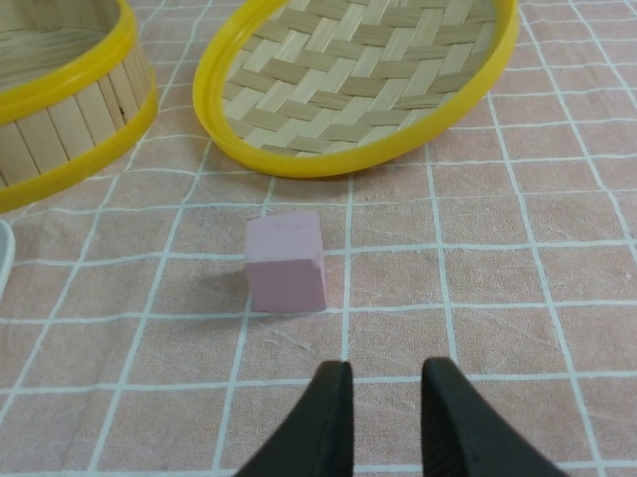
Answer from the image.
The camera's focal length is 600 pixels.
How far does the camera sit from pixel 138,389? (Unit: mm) roughly 265 millimetres
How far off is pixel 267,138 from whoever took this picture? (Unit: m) roughly 0.396 metres
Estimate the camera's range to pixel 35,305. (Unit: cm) roughly 31.2 centimetres
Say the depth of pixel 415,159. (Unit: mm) roughly 370 millimetres
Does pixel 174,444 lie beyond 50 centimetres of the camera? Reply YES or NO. NO
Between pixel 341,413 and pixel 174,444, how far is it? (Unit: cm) roughly 17.1 centimetres
